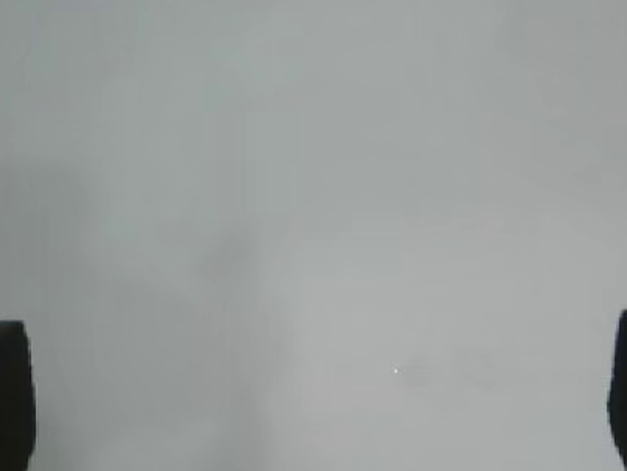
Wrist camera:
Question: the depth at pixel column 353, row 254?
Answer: I'd estimate 0.434 metres.

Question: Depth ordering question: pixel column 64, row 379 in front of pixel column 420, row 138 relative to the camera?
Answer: yes

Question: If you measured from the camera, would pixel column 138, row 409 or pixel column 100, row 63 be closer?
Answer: Pixel column 138, row 409, by the look of it.

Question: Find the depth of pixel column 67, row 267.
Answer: Roughly 0.435 metres.

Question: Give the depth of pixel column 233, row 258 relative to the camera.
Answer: Its depth is about 0.435 metres.

